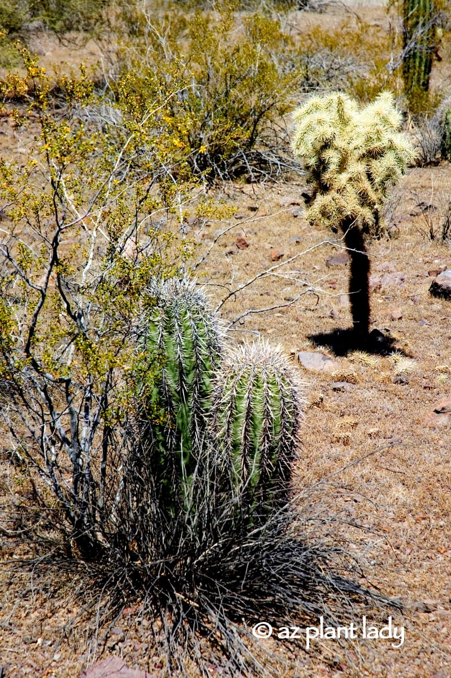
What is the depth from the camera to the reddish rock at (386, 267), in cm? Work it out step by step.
Edges: (377, 266), (395, 268)
Actual size across the line of sight ~ 23.0 cm
Size in the image = sqrt((395 - 377)**2 + (268 - 266)**2) = 18 px
Focal length ~ 600 px
Distance from the camera = focal length * actual size / size in the image = 600 * 23.0 / 18 = 766.7 cm
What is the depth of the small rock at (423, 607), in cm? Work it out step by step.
Edges: (412, 606), (437, 606)
Actual size across the line of sight ~ 13.2 cm
Size in the image = 437 - 412 = 25 px
Distance from the camera = focal length * actual size / size in the image = 600 * 13.2 / 25 = 316.8 cm
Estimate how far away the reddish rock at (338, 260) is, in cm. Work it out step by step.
Edges: (325, 261), (348, 257)
Actual size across the line of sight ~ 30.6 cm
Size in the image = sqrt((348 - 325)**2 + (261 - 257)**2) = 23 px
Distance from the camera = focal length * actual size / size in the image = 600 * 30.6 / 23 = 798.3 cm
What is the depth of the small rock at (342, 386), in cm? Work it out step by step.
Edges: (331, 386), (354, 385)
Actual size across the line of sight ~ 20.3 cm
Size in the image = sqrt((354 - 331)**2 + (386 - 385)**2) = 23 px
Distance from the camera = focal length * actual size / size in the image = 600 * 20.3 / 23 = 529.6 cm
